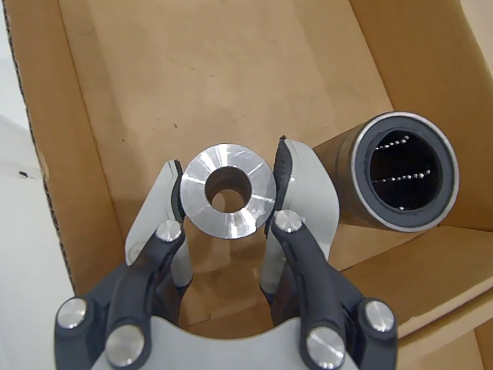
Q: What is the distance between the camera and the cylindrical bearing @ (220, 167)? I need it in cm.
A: 11 cm
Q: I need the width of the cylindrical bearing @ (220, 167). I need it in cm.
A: 4 cm
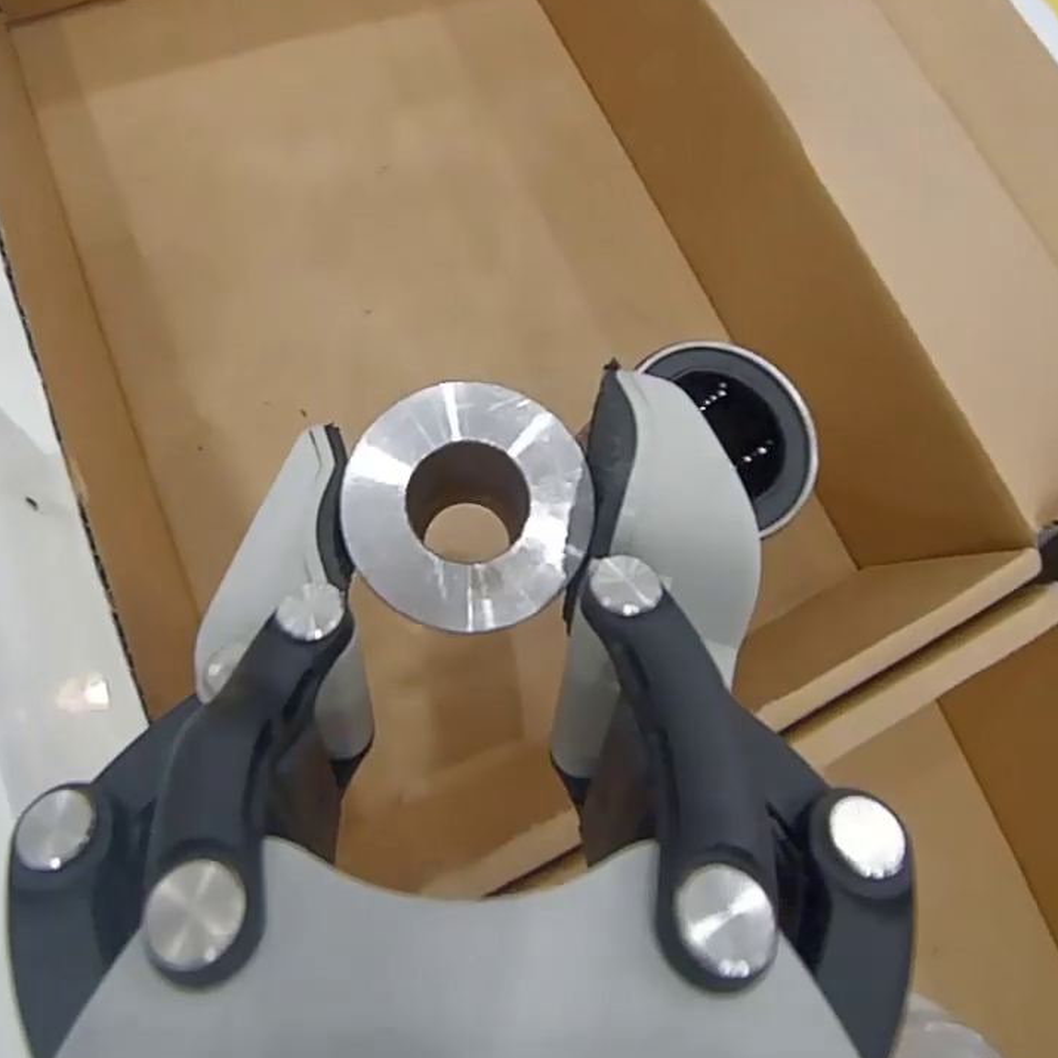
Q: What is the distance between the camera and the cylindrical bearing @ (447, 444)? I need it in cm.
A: 11 cm
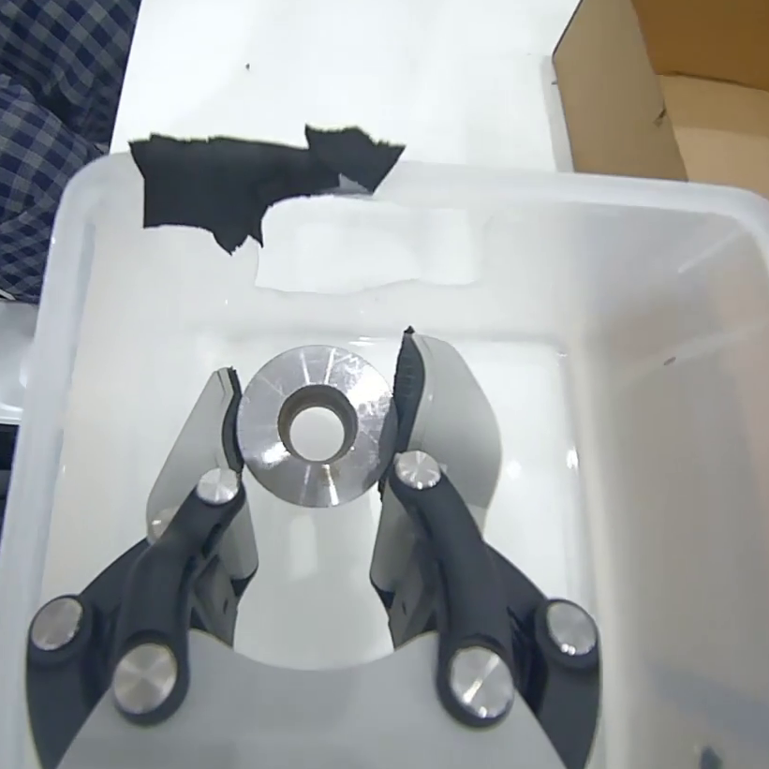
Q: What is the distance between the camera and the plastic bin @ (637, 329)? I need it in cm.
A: 16 cm
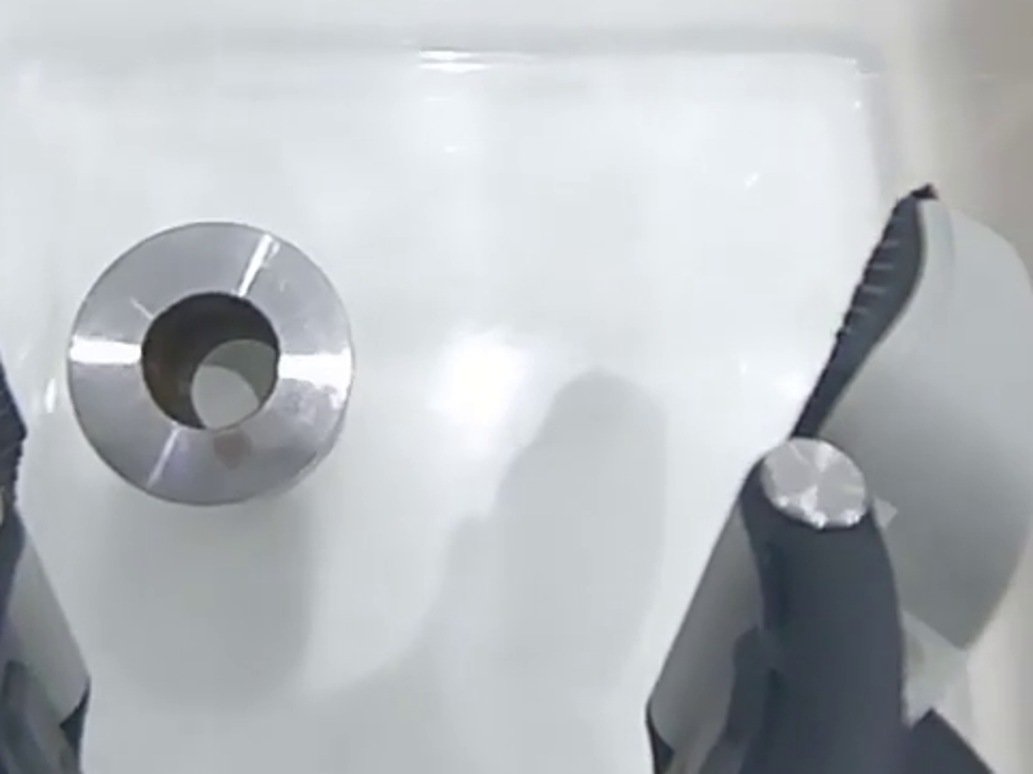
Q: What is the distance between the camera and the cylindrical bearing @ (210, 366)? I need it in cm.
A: 18 cm
